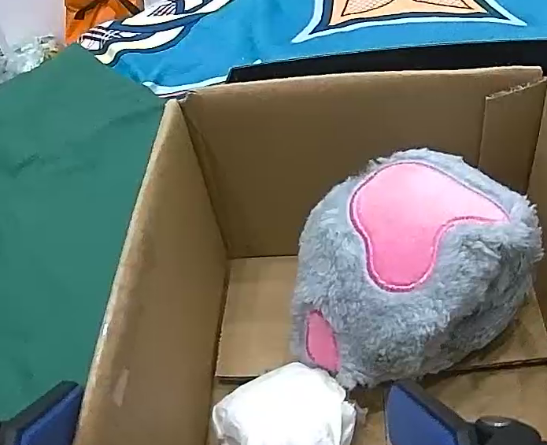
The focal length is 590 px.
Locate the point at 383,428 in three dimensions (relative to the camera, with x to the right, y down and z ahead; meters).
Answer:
(0.042, 0.077, 0.209)

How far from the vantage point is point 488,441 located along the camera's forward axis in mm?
90

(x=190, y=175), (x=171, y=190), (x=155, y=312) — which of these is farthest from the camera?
(x=190, y=175)

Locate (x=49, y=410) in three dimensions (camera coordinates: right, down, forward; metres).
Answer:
(-0.047, 0.040, 0.114)

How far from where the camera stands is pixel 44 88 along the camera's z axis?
47.0 cm

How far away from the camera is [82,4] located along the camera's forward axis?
1187 millimetres

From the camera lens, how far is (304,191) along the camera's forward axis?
0.244 meters

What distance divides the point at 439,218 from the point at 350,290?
0.118 ft

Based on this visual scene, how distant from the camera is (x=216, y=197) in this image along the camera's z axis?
9.81 inches

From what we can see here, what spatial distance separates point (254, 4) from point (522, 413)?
400 mm

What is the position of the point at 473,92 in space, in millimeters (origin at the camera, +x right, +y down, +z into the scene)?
(75, -49, 207)

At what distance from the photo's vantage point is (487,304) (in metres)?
0.188

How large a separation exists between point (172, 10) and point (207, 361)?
1.305ft

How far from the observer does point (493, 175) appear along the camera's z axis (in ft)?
0.749

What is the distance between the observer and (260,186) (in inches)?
9.62

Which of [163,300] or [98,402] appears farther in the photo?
[163,300]

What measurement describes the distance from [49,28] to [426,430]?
4.652 ft

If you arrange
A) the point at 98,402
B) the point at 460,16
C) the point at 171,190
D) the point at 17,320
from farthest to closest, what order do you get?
the point at 460,16, the point at 17,320, the point at 171,190, the point at 98,402

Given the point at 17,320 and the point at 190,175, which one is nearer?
the point at 190,175

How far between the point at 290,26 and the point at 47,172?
0.732ft

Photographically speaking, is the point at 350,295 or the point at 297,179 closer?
the point at 350,295

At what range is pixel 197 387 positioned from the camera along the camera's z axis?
0.207 metres

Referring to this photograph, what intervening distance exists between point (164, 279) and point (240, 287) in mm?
79
